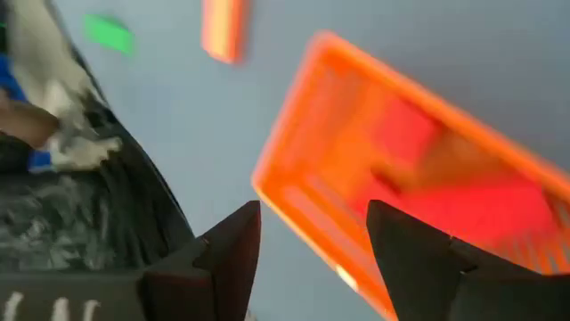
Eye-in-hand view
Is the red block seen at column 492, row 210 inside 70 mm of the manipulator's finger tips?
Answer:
no
